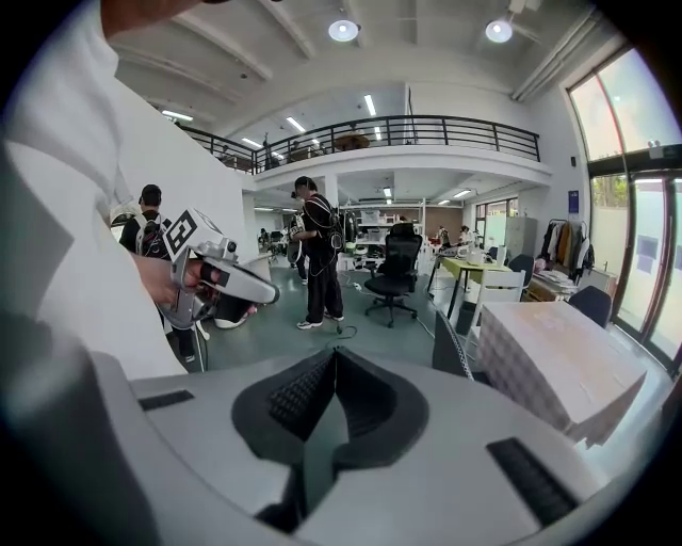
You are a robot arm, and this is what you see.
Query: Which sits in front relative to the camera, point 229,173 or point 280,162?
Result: point 229,173
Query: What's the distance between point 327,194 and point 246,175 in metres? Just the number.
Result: 2.6
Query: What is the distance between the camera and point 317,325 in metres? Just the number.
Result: 1.9
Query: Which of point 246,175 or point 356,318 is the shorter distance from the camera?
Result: point 356,318
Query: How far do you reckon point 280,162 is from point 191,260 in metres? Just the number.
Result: 5.6
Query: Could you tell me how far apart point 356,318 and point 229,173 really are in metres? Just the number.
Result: 2.9
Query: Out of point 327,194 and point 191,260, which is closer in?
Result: point 191,260
